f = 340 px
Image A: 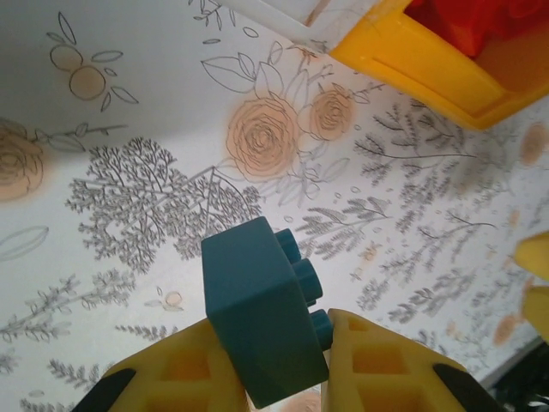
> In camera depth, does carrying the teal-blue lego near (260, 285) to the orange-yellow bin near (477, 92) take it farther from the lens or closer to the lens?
farther
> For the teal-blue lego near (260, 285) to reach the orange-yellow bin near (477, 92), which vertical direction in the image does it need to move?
up
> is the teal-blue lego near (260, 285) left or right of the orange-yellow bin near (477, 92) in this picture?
left
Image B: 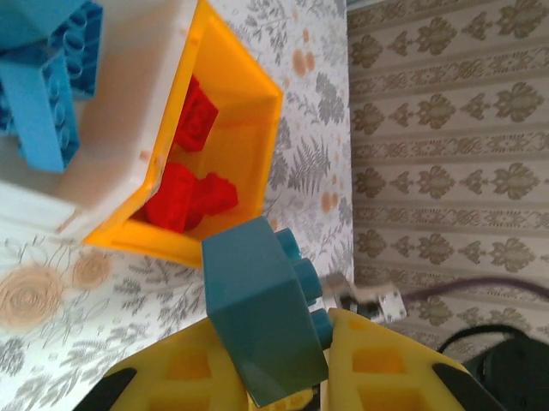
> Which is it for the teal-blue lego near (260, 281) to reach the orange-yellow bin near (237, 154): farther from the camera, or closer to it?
farther
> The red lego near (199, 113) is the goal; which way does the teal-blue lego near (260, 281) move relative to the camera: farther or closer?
farther
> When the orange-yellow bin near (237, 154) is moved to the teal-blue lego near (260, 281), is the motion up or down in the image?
down
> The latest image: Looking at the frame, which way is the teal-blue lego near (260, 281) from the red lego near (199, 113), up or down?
down
